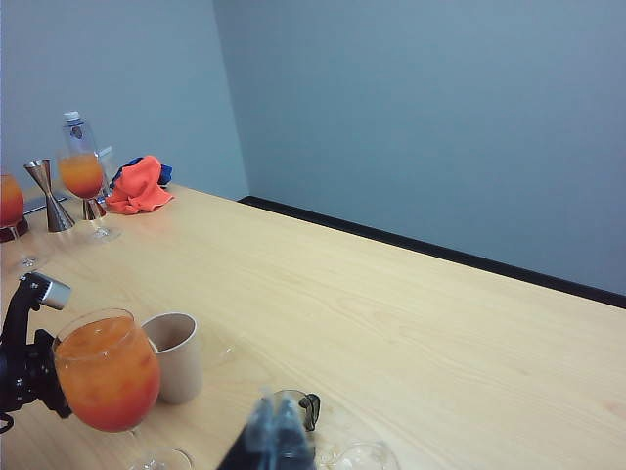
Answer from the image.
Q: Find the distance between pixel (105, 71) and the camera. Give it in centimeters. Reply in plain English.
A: The camera is 191.8 cm from pixel (105, 71).
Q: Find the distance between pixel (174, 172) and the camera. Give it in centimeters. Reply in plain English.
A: The camera is 235.7 cm from pixel (174, 172).
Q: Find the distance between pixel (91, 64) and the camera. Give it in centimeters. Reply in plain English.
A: The camera is 186.4 cm from pixel (91, 64).
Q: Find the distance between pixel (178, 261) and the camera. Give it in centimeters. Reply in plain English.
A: The camera is 87.1 cm from pixel (178, 261).
